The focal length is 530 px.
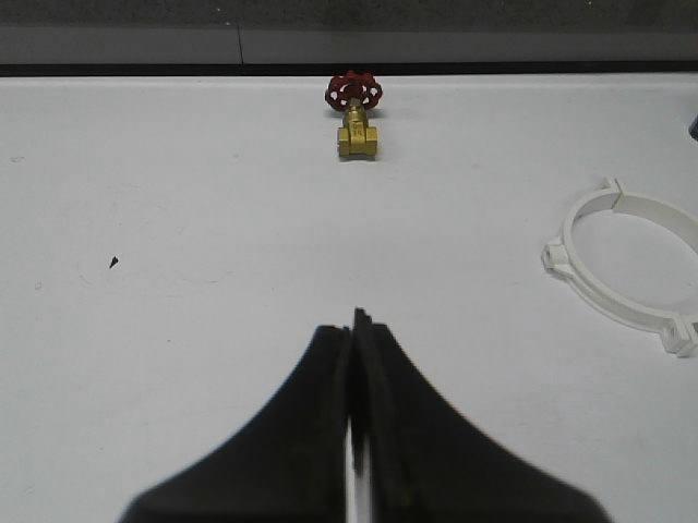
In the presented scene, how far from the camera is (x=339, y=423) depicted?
0.079m

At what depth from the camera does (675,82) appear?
1.801 ft

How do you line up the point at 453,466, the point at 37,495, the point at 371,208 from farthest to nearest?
the point at 371,208 > the point at 37,495 > the point at 453,466

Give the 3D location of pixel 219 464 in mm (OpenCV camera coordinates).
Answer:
(-16, 28, 65)

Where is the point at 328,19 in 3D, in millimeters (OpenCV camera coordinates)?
(-20, -208, 512)

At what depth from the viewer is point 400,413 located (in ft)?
0.262

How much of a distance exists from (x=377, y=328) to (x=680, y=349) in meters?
0.320

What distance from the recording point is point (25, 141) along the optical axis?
18.64 inches

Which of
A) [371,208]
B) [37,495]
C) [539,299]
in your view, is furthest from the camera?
[371,208]

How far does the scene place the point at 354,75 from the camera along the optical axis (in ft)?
1.549

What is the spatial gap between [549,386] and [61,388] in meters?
0.304

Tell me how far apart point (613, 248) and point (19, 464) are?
42.1cm

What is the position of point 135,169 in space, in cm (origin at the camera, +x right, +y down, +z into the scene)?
(-18.1, -5.8, 45.5)

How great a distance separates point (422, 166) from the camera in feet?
1.533

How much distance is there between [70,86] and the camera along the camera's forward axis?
52.3 cm

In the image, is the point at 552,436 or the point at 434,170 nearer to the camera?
the point at 552,436

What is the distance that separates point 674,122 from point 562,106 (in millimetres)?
103

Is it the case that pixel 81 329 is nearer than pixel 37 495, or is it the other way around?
pixel 37 495

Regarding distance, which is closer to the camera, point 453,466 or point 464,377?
point 453,466

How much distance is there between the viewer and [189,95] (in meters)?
0.522

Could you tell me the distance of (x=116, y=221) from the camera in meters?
0.418

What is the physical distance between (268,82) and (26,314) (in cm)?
30.4
